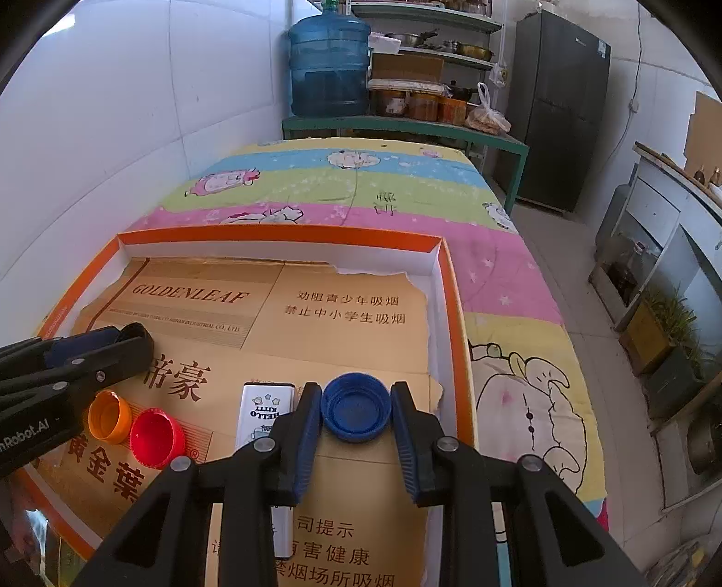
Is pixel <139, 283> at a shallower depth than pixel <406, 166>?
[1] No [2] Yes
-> 2
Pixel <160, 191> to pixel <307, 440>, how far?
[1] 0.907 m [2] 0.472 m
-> 2
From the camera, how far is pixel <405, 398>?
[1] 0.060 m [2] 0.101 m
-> 2
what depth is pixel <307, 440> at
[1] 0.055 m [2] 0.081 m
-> 2
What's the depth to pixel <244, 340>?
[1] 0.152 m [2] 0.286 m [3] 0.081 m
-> 1
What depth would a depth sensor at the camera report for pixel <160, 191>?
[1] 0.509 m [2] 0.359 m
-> 2
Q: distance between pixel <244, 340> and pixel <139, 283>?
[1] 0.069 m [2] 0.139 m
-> 2
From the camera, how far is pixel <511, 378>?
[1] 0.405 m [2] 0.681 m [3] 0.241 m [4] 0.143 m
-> 4
